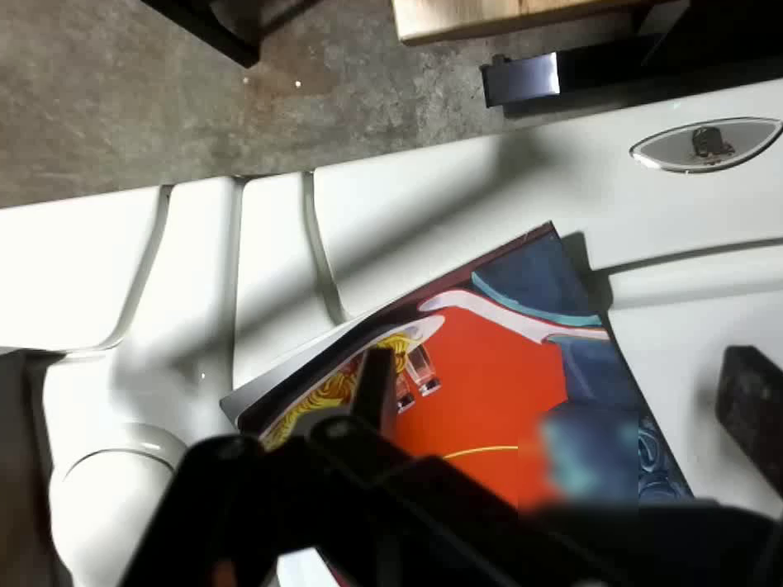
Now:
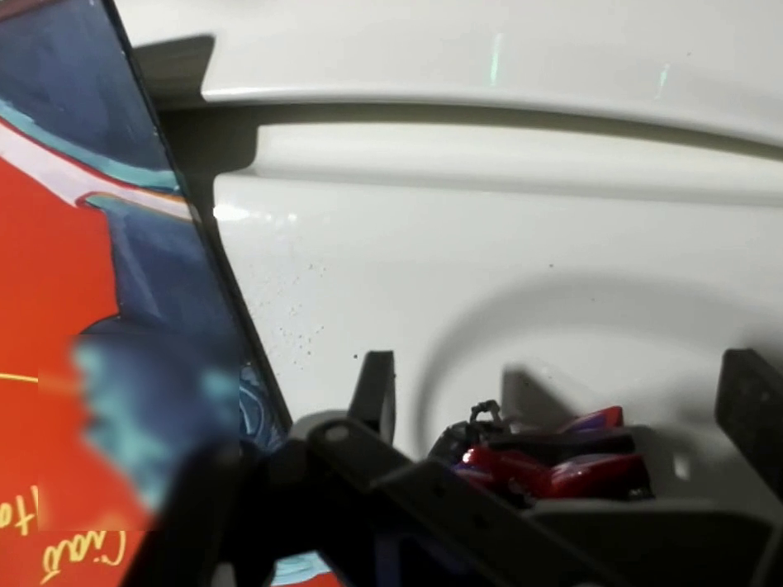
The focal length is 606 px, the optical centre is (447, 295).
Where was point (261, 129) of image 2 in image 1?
[610, 277]
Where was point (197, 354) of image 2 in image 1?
[614, 416]
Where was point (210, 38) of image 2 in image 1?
[581, 233]
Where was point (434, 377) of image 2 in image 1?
hidden
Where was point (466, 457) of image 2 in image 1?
out of view
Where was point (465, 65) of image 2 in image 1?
[746, 223]
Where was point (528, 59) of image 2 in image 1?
out of view
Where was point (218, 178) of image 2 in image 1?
[609, 313]
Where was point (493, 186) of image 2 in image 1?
[782, 290]
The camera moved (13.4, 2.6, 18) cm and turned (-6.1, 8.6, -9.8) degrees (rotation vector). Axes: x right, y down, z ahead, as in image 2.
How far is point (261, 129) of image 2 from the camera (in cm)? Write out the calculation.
Same point in image 1: (610, 277)
Lens distortion: small
Corrected for the turn = (610, 277) rotated by (6.1, -8.6, 9.8) degrees = (523, 233)
Disparity in x = 523 − 261 = 262 px
Pixels from centre = 523 − 447 = 76 px
Depth = (focal length × move right − pixels from centre × move ahead) / disparity = (606 × 13.4 − 76 × 18) / 262 = (8120.4 − 1368) / 262 = 6752.4 / 262 = 25.8 cm
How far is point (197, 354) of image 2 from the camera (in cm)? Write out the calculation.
Same point in image 1: (614, 416)
Lens distortion: small
Corrected for the turn = (614, 416) rotated by (6.1, -8.6, 9.8) degrees = (501, 366)
Disparity in x = 501 − 197 = 304 px
Pixels from centre = 501 − 447 = 54 px
Depth = (focal length × move right − pixels from centre × move ahead) / disparity = (606 × 13.4 − 54 × 18) / 304 = (8120.4 − 972) / 304 = 7148.4 / 304 = 23.5 cm
